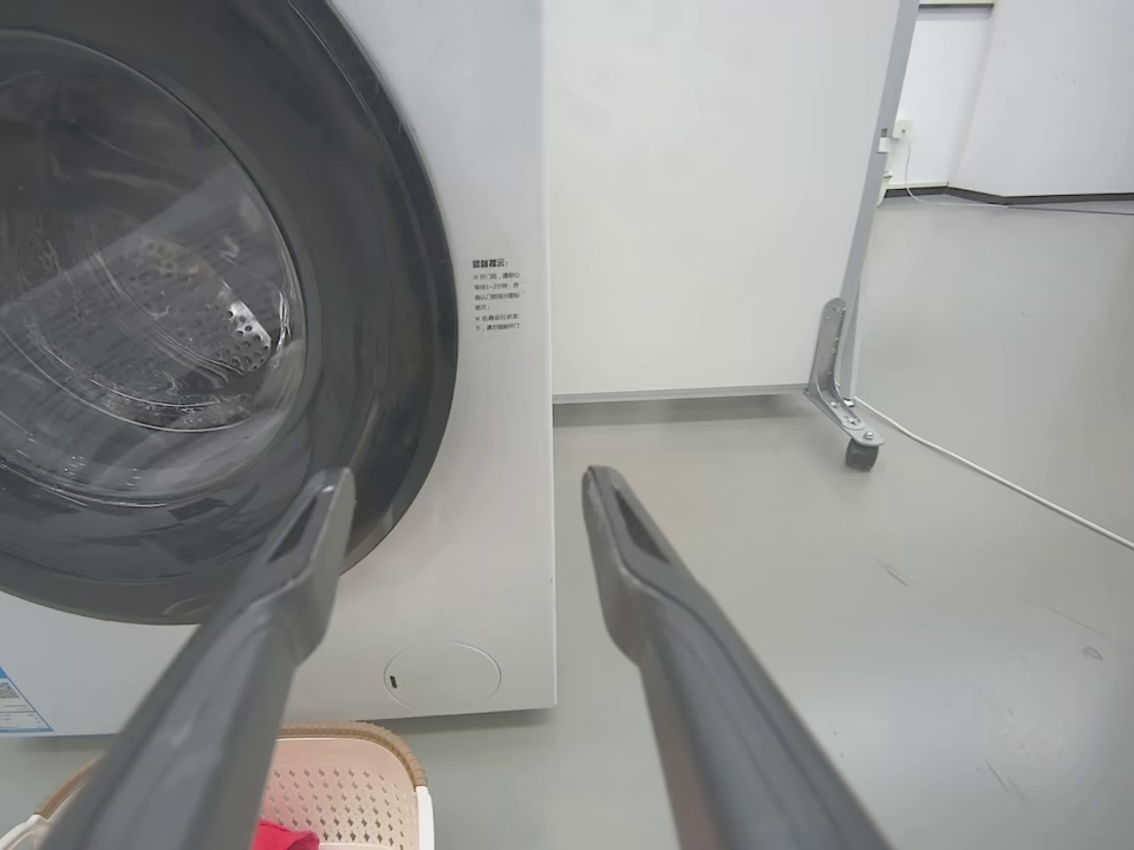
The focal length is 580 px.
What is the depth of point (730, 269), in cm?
96.7
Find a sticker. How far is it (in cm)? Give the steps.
Position in the image: (495, 279)
Opposite edges: (497, 257), (497, 332)
Span in the image = 332 − 257 = 75 px
Physical span ≈ 4.7 cm
Distance from the camera = focal length × physical span / span in the image = 580 × 4.7 / 75 = 36.3 cm
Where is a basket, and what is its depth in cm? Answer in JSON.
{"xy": [343, 792], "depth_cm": 49.4}
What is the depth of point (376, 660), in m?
0.549
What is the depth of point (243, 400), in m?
0.441
